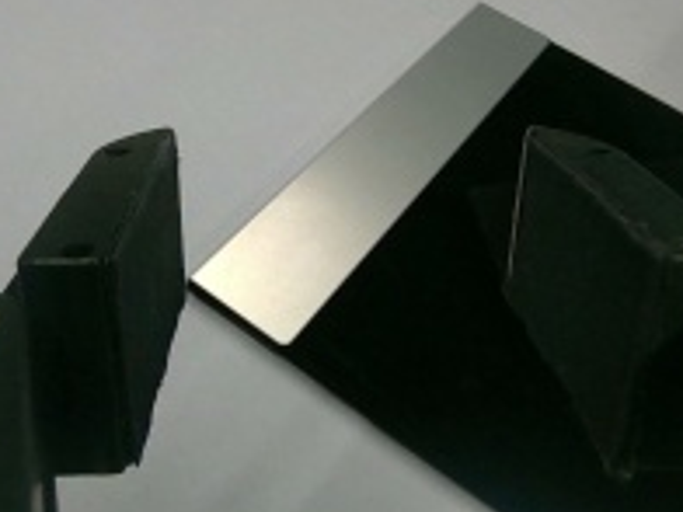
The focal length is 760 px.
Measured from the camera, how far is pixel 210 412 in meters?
0.17

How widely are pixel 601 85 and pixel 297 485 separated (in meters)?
0.18

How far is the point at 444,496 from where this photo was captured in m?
0.17

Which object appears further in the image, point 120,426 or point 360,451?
point 360,451

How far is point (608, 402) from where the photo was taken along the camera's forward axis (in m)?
0.09

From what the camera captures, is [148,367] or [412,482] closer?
[148,367]

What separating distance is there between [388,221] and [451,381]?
0.160 ft

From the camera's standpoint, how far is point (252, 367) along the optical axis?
0.17 metres

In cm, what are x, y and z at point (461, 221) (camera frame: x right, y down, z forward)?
(3.3, -1.0, 21.3)

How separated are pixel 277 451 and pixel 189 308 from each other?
0.134 ft

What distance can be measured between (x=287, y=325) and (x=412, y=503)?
4.9cm

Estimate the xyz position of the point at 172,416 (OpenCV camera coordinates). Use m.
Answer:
(-0.037, 0.035, 0.164)

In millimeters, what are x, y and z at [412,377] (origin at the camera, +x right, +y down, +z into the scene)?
(16, 29, 180)

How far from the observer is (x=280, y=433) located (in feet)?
0.55

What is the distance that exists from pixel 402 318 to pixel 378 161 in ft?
0.17

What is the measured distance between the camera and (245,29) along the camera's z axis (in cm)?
24.7

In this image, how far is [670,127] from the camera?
257 millimetres

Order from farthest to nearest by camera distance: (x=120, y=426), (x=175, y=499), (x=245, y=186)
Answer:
1. (x=245, y=186)
2. (x=175, y=499)
3. (x=120, y=426)

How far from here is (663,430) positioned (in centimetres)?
8.5

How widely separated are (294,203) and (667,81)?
155mm

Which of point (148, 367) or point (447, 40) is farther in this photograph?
point (447, 40)

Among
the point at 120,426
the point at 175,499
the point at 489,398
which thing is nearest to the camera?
the point at 120,426

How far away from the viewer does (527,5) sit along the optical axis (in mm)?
288
